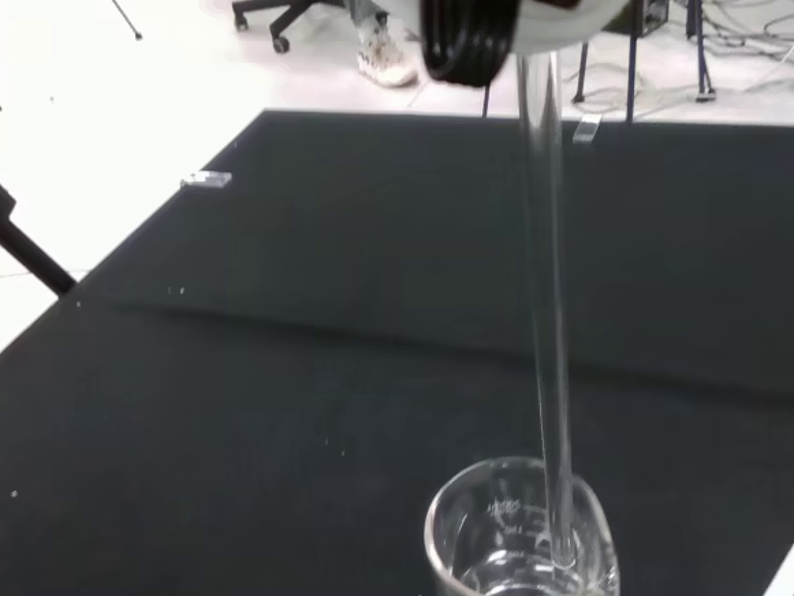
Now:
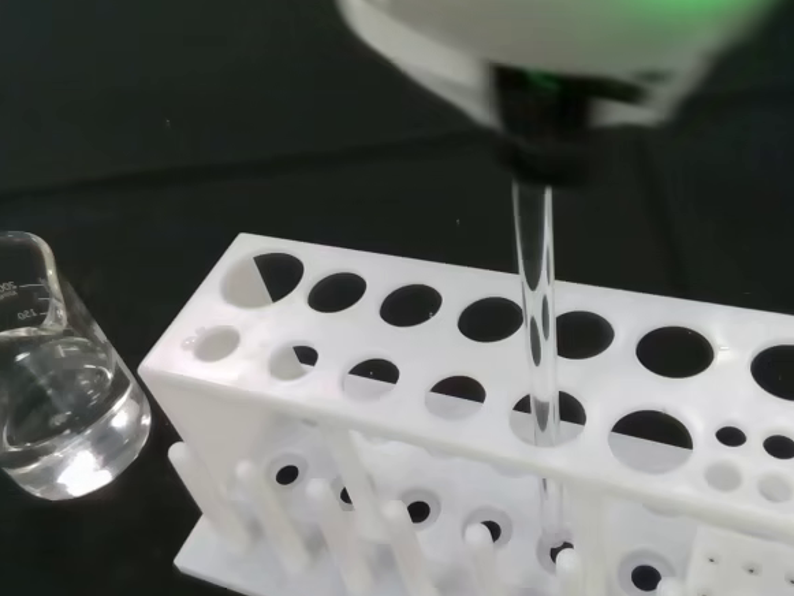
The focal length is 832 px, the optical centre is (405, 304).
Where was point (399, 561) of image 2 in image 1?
out of view
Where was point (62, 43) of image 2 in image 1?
[469, 190]
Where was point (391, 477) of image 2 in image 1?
out of view
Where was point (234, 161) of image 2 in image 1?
[662, 371]
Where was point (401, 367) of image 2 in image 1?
out of view
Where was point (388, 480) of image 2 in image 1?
out of view
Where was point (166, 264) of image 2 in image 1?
[597, 473]
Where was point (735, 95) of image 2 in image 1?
out of view
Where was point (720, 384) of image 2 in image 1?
out of view
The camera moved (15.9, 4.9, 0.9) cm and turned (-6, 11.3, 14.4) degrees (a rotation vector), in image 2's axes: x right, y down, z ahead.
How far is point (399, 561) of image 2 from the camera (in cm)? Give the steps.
Same point in image 1: out of view, so can't triangulate
Estimated depth ≈ 26.9 cm
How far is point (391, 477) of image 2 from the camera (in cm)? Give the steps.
Same point in image 1: out of view, so can't triangulate
Estimated depth ≈ 33.6 cm
